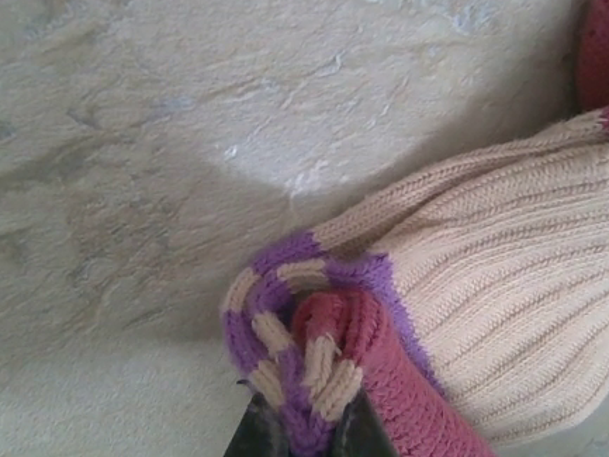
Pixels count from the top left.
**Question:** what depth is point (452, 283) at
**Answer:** Approx. 0.108 metres.

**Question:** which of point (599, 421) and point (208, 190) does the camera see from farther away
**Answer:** Point (599, 421).

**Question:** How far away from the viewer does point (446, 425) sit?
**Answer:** Approx. 0.108 metres.

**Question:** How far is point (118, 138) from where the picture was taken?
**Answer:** Approx. 0.084 metres.

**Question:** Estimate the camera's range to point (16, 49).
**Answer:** Approx. 0.074 metres.

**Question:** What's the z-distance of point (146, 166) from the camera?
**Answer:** Approx. 0.088 metres.

